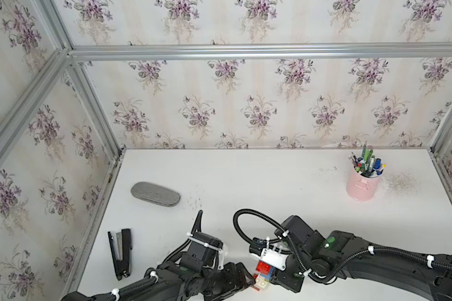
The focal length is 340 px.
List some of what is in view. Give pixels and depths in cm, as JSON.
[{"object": "black stapler", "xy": [121, 247], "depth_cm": 94.4}, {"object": "pens in cup", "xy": [366, 165], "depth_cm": 105.8}, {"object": "grey oval eraser", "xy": [155, 193], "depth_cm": 104.7}, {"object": "pink pen cup", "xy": [360, 187], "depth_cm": 102.4}]
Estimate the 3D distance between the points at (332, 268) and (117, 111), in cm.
89.5
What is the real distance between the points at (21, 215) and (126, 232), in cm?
25.8
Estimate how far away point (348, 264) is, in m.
0.577
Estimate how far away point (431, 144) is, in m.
1.260
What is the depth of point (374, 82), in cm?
107.7
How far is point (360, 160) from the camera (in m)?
1.038
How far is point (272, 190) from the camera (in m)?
1.101
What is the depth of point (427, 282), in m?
0.481
